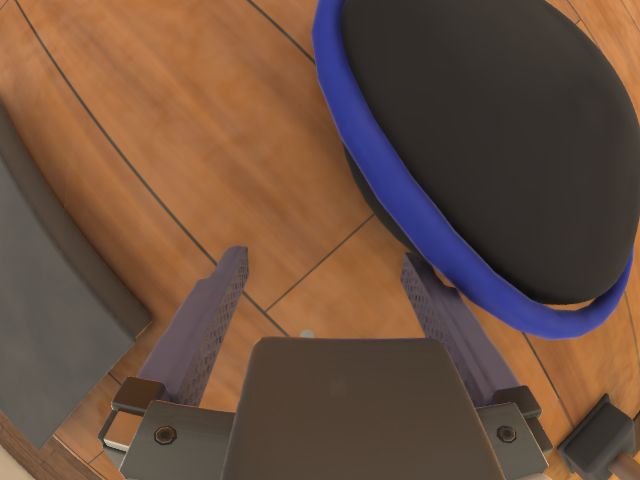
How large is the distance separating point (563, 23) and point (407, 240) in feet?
0.422

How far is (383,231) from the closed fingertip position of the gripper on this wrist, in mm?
66

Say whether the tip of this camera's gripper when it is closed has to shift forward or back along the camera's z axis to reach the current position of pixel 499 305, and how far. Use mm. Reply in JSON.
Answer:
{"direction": "back", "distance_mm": 51}

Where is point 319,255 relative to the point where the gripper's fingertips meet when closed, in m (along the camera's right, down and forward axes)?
(-0.003, -0.002, 0.048)

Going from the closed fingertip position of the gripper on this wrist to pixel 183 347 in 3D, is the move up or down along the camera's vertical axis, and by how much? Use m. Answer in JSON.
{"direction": "down", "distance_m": 0.020}

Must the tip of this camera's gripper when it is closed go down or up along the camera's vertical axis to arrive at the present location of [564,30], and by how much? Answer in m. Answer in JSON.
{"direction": "up", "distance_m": 0.104}

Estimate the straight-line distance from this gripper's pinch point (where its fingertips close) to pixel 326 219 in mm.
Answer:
52

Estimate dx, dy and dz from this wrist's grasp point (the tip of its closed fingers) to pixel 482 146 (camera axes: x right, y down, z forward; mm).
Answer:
(56, -46, -64)

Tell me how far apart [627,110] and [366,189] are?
0.487ft

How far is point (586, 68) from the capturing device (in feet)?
0.305

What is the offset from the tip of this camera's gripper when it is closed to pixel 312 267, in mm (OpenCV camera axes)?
(-8, 6, 49)

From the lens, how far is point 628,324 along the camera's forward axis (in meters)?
0.264

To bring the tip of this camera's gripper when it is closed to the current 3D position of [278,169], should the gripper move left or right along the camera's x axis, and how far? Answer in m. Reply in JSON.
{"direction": "left", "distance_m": 0.030}

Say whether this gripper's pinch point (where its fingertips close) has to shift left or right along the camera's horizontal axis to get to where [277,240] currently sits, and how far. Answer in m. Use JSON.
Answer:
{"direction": "left", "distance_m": 0.031}

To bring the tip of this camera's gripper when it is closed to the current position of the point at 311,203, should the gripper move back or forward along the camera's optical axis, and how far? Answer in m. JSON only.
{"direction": "forward", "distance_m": 0.043}

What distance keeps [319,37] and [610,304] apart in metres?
0.223

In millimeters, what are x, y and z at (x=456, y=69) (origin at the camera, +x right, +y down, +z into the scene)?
(48, -60, 97)

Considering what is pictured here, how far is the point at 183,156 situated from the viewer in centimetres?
19.8

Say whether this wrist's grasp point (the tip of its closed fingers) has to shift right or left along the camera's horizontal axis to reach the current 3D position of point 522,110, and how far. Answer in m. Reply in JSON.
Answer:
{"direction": "right", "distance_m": 0.071}

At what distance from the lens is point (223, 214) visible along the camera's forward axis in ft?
0.677
